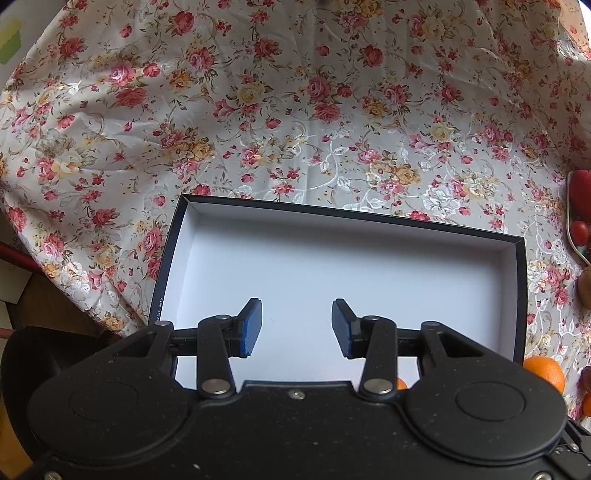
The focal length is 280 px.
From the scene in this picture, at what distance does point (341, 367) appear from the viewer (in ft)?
0.685

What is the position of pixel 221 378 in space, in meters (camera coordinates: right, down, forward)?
(-0.020, 0.036, 0.063)

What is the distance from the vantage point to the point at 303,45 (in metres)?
0.240

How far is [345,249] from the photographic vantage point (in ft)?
0.787

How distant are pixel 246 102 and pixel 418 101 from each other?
198mm

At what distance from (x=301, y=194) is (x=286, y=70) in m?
0.141

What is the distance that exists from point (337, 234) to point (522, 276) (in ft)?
0.584

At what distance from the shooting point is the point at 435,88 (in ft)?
0.855

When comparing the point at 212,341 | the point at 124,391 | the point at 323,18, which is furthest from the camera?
the point at 323,18

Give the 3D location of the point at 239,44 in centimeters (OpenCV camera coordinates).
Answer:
(-6.1, -20.3, 22.9)

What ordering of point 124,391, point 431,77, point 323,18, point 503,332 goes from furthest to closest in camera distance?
point 431,77 > point 323,18 > point 503,332 > point 124,391

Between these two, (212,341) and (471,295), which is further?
(471,295)

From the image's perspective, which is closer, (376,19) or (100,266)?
(376,19)

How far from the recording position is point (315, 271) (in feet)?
0.775

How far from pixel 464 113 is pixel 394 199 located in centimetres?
16.0

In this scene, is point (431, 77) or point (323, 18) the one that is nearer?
point (323, 18)

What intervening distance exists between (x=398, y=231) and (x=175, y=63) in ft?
0.843

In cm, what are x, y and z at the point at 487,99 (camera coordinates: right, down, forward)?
(23.9, -17.8, 25.4)

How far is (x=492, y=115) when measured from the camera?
264 mm

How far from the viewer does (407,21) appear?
0.209 metres

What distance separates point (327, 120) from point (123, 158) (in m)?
0.225

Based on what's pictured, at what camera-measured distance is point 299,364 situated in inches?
8.36

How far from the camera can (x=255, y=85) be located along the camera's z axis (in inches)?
10.48
